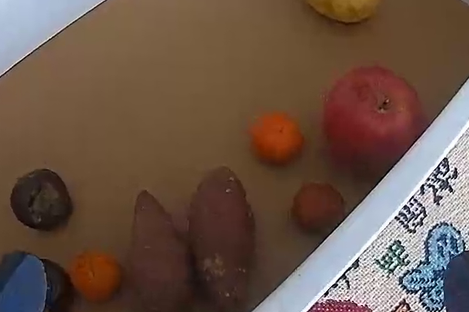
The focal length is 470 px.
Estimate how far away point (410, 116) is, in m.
0.277
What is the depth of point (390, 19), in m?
0.382
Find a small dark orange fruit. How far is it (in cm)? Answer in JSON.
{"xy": [274, 134], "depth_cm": 30.7}
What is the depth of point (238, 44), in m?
0.373
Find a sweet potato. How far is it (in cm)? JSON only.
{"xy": [219, 214], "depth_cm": 26.4}
